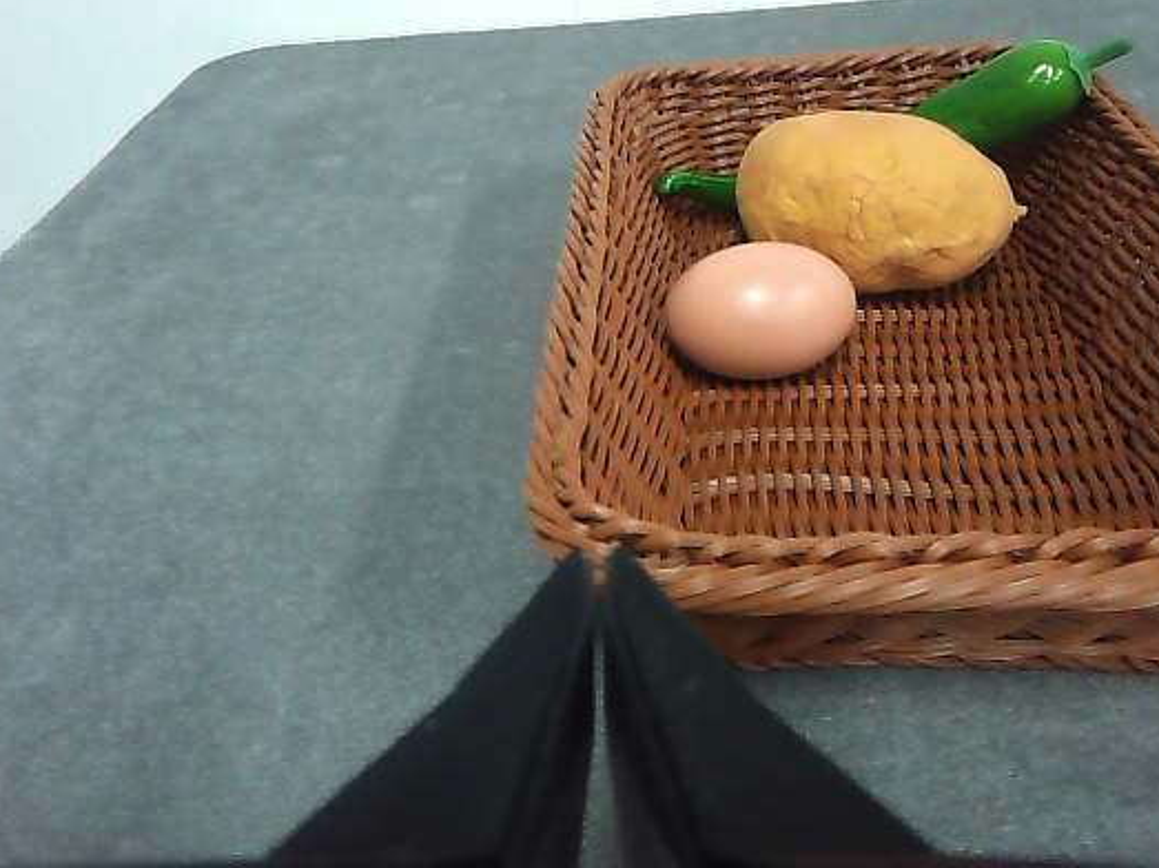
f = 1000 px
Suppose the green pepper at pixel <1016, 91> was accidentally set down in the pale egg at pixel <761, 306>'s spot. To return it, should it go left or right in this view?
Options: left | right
right
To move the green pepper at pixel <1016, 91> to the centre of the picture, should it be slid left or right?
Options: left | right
left
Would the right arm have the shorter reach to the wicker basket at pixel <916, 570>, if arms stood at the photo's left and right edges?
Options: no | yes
yes
